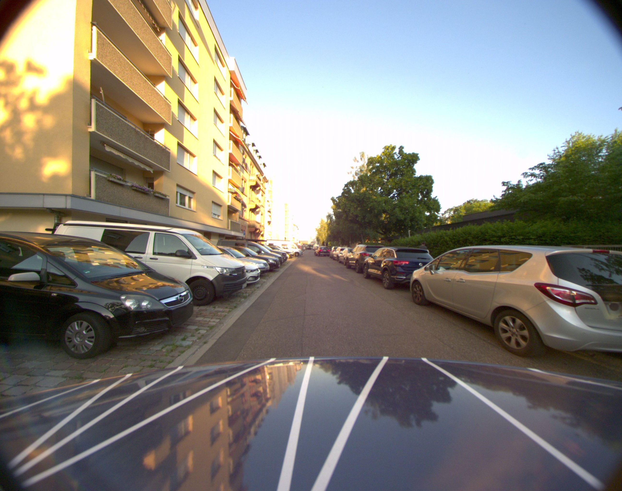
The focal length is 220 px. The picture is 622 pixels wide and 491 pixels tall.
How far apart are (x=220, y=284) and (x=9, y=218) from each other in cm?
914

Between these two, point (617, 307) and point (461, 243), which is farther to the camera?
point (461, 243)

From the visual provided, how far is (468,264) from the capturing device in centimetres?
414

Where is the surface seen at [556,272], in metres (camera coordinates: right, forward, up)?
(3.08, 2.76, -0.32)

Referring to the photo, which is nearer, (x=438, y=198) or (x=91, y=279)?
(x=91, y=279)

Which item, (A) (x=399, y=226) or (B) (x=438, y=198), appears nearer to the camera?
(A) (x=399, y=226)

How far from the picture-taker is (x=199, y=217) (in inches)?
666

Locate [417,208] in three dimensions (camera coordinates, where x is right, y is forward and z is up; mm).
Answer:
(10065, 20859, 3777)

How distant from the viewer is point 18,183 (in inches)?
305

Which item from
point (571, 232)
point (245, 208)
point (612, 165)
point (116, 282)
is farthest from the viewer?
point (245, 208)

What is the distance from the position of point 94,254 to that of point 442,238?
1518 centimetres

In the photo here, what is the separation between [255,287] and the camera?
885 centimetres

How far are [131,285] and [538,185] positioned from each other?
16538mm

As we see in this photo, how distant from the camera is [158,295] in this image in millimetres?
3658

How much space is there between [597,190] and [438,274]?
31.0ft

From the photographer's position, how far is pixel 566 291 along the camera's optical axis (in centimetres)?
261

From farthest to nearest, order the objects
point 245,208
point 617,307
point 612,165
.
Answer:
point 245,208, point 612,165, point 617,307

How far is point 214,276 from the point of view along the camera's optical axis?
218 inches

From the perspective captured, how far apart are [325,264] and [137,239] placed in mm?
15538

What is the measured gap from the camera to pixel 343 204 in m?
24.3

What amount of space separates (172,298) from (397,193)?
26.3m

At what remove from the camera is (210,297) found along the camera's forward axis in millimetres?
5497

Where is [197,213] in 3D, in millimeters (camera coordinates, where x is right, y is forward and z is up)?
(-8767, 16640, 2598)
